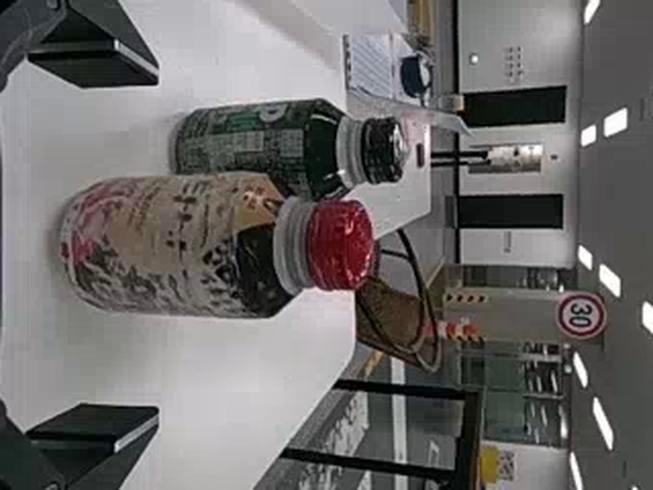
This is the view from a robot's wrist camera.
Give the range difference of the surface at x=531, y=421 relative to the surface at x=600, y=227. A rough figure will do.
Around 2.1 m.
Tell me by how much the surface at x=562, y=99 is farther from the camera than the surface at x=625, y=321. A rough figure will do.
Around 3.2 m.
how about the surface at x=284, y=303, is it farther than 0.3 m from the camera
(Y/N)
N.
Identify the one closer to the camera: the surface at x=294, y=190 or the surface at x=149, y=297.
The surface at x=149, y=297.
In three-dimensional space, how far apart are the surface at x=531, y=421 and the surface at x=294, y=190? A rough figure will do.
Around 10.7 m.
